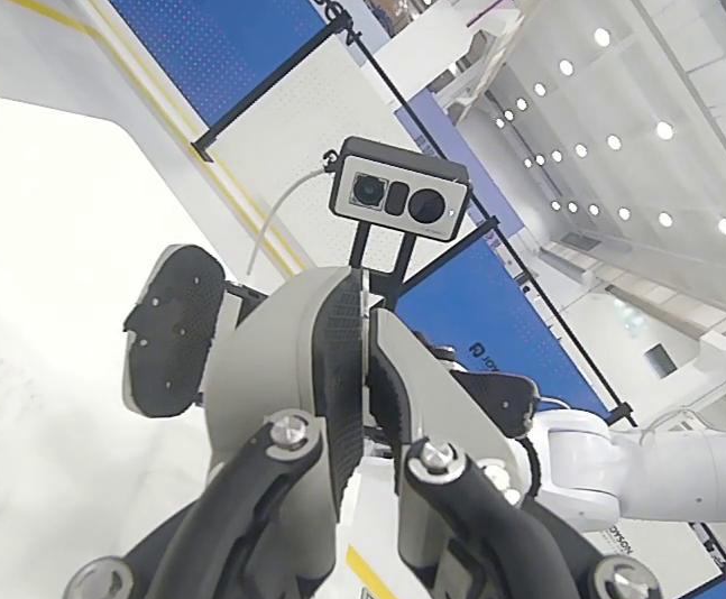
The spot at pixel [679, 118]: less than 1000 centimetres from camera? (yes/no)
Yes.
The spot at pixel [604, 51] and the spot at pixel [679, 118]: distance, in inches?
Looks like 45.7 inches.
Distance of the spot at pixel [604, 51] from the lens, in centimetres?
It's about 616.7 centimetres away.
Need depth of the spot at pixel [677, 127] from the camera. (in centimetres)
Roughly 600.8 centimetres from the viewpoint.
